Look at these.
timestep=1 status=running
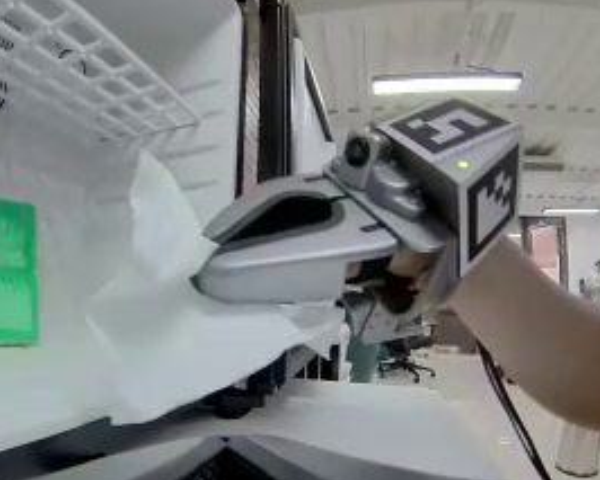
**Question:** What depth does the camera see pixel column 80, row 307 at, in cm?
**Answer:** 34.5

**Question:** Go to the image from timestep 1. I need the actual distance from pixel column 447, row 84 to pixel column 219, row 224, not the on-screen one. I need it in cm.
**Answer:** 299.3

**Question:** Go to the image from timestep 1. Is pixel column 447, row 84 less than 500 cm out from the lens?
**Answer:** Yes.

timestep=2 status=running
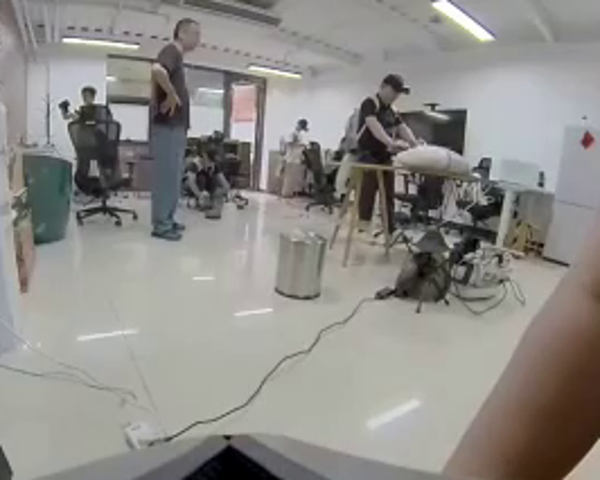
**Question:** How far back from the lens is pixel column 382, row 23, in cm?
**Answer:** 425.5

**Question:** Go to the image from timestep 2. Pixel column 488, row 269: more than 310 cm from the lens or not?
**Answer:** No.

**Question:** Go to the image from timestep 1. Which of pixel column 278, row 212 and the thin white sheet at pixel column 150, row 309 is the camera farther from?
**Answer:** pixel column 278, row 212

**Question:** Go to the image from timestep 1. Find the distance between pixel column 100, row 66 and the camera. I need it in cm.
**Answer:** 23.6

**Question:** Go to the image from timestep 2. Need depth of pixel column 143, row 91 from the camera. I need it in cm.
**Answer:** 410.9

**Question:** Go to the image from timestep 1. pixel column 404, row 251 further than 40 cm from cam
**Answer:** No.

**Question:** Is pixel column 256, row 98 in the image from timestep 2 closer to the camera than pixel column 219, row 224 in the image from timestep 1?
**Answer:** No.

